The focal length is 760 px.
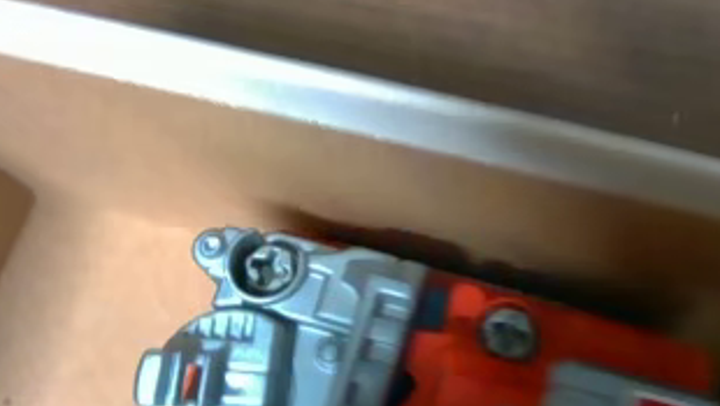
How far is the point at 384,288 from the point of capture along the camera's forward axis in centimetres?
12.9

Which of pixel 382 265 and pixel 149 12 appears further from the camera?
pixel 149 12

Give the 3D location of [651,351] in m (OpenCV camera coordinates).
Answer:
(0.050, 0.025, 0.122)

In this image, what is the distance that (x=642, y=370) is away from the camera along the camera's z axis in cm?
12.1

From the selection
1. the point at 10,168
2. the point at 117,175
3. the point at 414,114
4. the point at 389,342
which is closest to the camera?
the point at 414,114

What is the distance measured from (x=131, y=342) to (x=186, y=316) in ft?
0.046

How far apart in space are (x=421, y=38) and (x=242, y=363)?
0.386ft

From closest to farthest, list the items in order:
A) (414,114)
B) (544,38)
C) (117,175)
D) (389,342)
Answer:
(414,114), (389,342), (117,175), (544,38)

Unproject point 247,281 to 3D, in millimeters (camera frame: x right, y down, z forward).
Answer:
(-18, 13, 132)

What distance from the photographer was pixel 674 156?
91 millimetres

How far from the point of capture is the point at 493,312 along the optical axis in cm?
12.5

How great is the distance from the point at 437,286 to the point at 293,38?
108 millimetres

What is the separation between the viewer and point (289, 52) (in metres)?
0.213

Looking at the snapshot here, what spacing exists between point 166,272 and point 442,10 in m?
0.102

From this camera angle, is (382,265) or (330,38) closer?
(382,265)

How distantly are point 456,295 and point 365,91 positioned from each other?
0.146ft

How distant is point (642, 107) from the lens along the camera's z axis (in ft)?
0.649

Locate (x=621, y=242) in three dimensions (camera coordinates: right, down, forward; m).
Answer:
(0.040, 0.006, 0.111)

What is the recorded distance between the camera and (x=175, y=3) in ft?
0.723

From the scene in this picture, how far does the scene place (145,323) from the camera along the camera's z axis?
0.191 meters

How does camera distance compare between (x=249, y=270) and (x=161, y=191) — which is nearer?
(x=249, y=270)

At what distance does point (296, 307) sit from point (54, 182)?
8.2 centimetres

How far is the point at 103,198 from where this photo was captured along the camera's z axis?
0.609 feet
